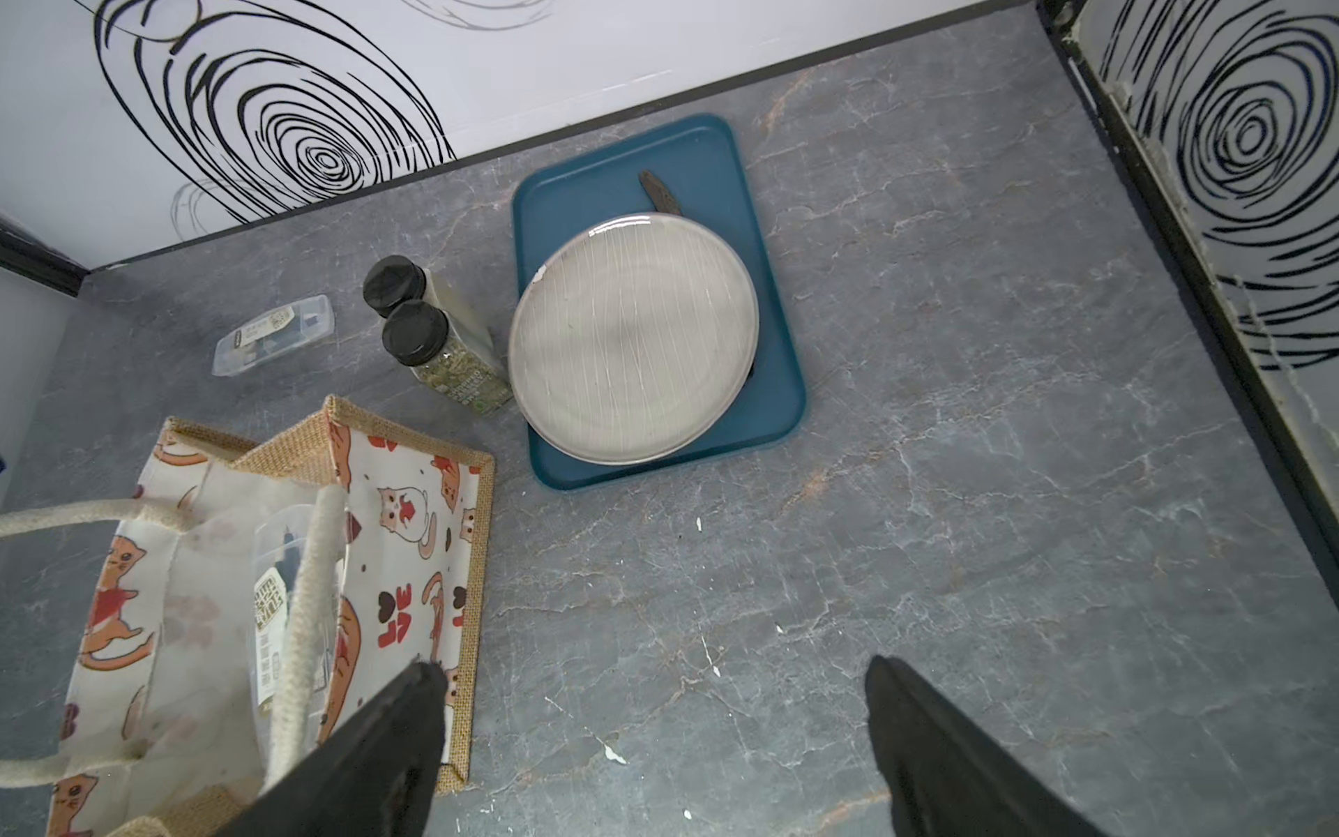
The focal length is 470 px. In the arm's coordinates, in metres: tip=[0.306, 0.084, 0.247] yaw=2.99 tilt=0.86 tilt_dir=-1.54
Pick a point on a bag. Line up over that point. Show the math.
Bag: pixel (155, 748)
Where the gripper would land: (730, 636)
Error right in the image ≈ -0.315 m
Error up in the image ≈ -0.056 m
Image right, in the arm's axes = (cos(yaw), sin(yaw)) = (cos(2.99), sin(2.99)) = (-0.989, 0.151)
Image up, in the arm's axes = (-sin(yaw), cos(yaw)) = (-0.151, -0.989)
Move = error right × image right + error up × image up = -0.315 × (-0.989, 0.151) + (-0.056) × (-0.151, -0.989) = (0.320, 0.008) m
Goal = tip + move = (0.306, 0.084) + (0.320, 0.008) = (0.626, 0.092) m
Length of the move = √(0.320² + 0.008²) = 0.320 m
Already lined up (within 0.02 m)? 0.320 ≥ 0.02, so no
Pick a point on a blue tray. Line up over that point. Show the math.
Blue tray: pixel (588, 190)
Where the gripper would land: (730, 636)
Error right in the image ≈ -0.116 m
Error up in the image ≈ 0.366 m
Image right, in the arm's axes = (cos(yaw), sin(yaw)) = (cos(2.99), sin(2.99)) = (-0.989, 0.151)
Image up, in the arm's axes = (-sin(yaw), cos(yaw)) = (-0.151, -0.989)
Move = error right × image right + error up × image up = -0.116 × (-0.989, 0.151) + 0.366 × (-0.151, -0.989) = (0.059, -0.379) m
Goal = tip + move = (0.306, 0.084) + (0.059, -0.379) = (0.365, -0.295) m
Length of the move = √(0.059² + (-0.379)²) = 0.384 m
Already lined up (within 0.02 m)? 0.384 ≥ 0.02, so no
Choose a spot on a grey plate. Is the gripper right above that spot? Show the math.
Grey plate: pixel (634, 323)
Where the gripper would land: (730, 636)
Error right in the image ≈ -0.066 m
Error up in the image ≈ 0.220 m
Image right, in the arm's axes = (cos(yaw), sin(yaw)) = (cos(2.99), sin(2.99)) = (-0.989, 0.151)
Image up, in the arm's axes = (-sin(yaw), cos(yaw)) = (-0.151, -0.989)
Move = error right × image right + error up × image up = -0.066 × (-0.989, 0.151) + 0.220 × (-0.151, -0.989) = (0.032, -0.228) m
Goal = tip + move = (0.306, 0.084) + (0.032, -0.228) = (0.338, -0.144) m
Length of the move = √(0.032² + (-0.228)²) = 0.230 m
Lined up (within 0.02 m)? 0.230 ≥ 0.02, so no
